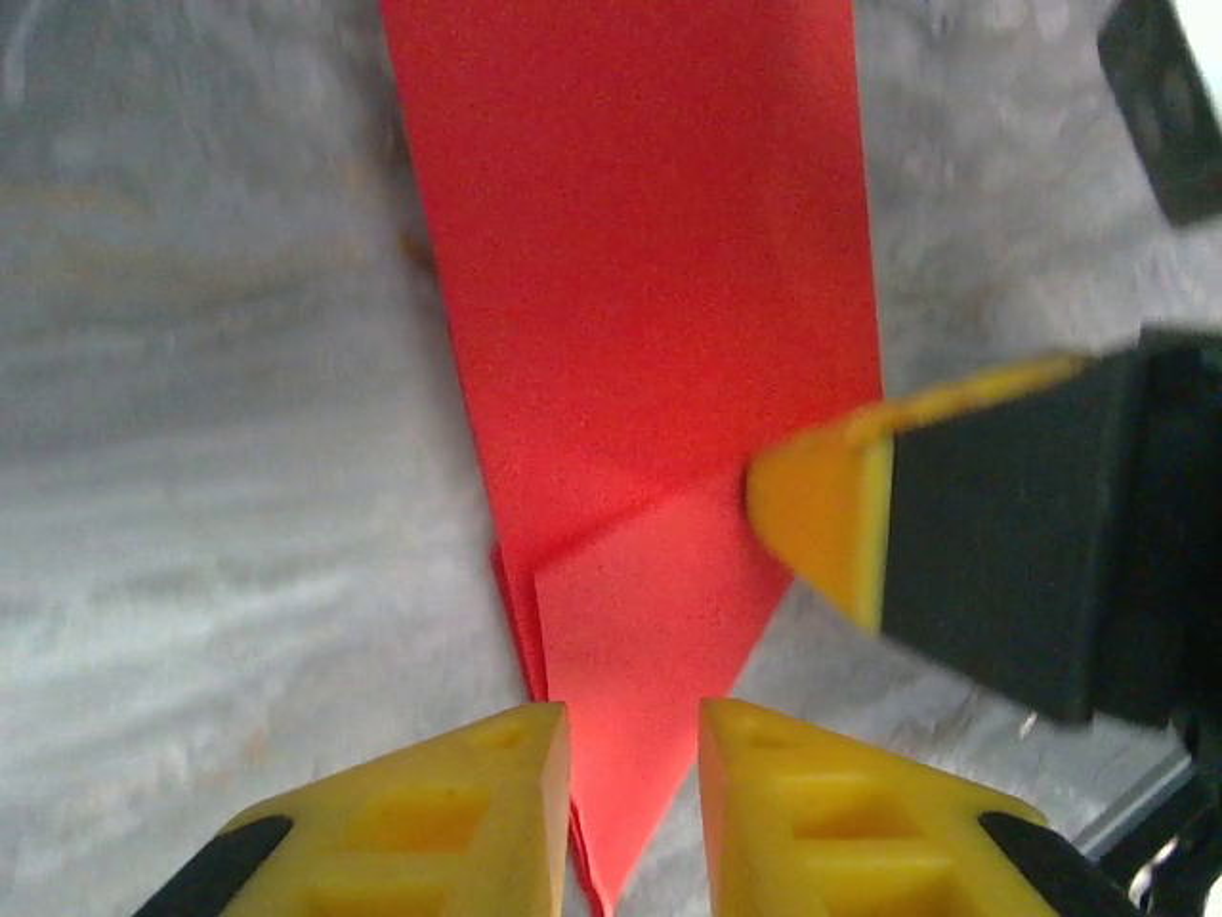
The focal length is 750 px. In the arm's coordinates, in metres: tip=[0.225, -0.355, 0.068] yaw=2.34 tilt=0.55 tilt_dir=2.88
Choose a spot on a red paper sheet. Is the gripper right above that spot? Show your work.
Red paper sheet: at (642, 186)
Where the gripper would land: (499, 605)
Gap right in the picture ~ 0.029 m
Gap up in the picture ~ 0.076 m
Picture right, in the arm's axes = (cos(yaw), sin(yaw)) = (cos(2.34), sin(2.34)) = (-0.696, 0.718)
Picture up, in the arm's axes = (-sin(yaw), cos(yaw)) = (-0.718, -0.696)
Move = gap right * picture right + gap up * picture up = 0.029 * (-0.696, 0.718) + 0.076 * (-0.718, -0.696) = (-0.075, -0.032) m
Goal = tip + move = (0.225, -0.355) + (-0.075, -0.032) = (0.150, -0.387) m
Length of the move = sqrt((-0.075)**2 + (-0.032)**2) = 0.082 m
Lined up (within 0.02 m)? 0.082 >= 0.02, so no
